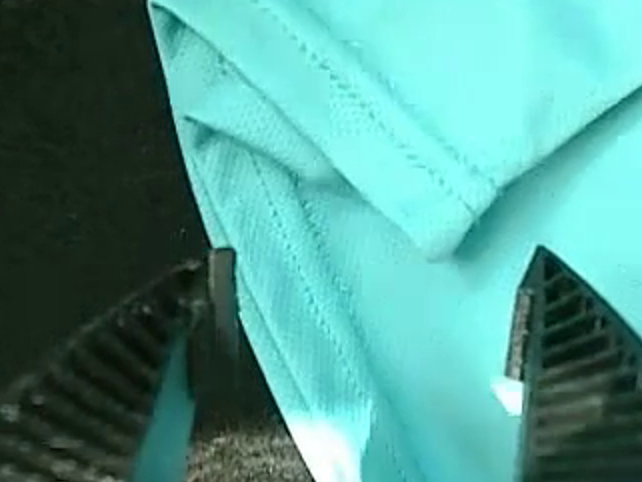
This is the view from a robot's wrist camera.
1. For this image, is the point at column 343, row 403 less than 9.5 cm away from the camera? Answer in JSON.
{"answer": false}
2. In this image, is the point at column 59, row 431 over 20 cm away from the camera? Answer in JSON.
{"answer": false}
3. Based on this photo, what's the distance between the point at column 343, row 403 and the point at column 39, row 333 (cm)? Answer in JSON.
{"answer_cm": 8.6}
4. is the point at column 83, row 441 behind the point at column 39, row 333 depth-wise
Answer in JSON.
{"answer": false}
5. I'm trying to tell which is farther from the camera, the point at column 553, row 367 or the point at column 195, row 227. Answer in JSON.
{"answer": "point at column 195, row 227"}
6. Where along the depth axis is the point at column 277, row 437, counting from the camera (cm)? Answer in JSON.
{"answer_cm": 21.4}
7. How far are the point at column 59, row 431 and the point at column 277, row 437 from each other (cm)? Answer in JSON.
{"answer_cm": 12.0}
